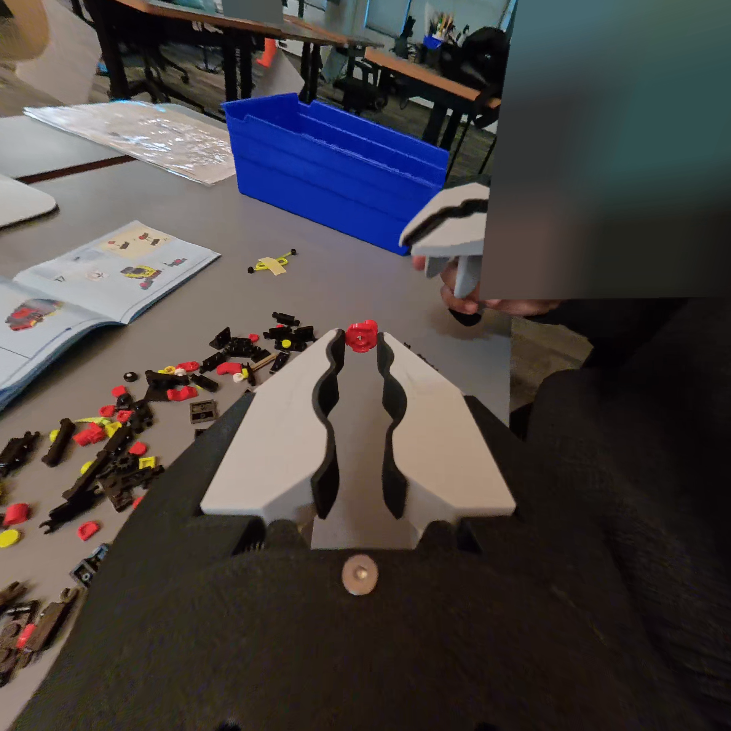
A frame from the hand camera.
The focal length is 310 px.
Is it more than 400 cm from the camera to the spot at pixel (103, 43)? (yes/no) No.
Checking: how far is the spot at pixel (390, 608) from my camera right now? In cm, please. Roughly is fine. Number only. 5
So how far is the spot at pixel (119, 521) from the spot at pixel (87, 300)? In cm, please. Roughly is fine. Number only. 19
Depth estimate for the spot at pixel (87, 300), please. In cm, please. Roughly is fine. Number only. 26
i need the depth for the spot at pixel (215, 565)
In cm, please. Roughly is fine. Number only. 5
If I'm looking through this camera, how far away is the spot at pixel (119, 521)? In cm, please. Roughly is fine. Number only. 17
